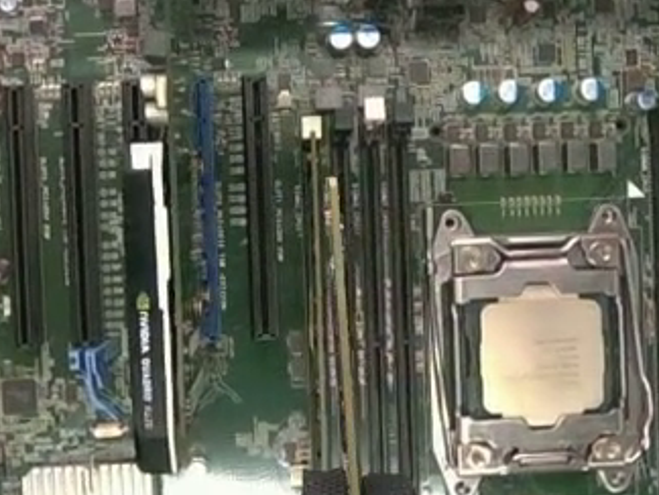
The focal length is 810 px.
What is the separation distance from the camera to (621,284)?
0.949ft

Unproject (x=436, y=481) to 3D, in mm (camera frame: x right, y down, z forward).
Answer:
(38, 82, 292)

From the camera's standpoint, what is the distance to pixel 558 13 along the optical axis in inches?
11.20

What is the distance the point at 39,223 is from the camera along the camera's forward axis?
0.907 ft

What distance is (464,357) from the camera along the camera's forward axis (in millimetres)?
286

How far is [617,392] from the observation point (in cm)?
29.0

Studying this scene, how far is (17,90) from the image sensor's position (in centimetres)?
27.1

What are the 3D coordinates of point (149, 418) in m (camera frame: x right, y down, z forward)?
(-0.048, 0.045, 0.215)

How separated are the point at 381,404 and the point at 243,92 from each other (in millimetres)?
118

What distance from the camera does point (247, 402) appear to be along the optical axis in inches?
11.29

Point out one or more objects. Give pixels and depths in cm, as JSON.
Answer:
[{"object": "black expansion card", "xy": [149, 312], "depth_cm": 21.3}]

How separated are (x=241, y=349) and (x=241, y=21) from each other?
0.115 metres

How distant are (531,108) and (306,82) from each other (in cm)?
8.0

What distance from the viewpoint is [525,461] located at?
29.0cm

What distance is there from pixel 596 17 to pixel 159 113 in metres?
0.163
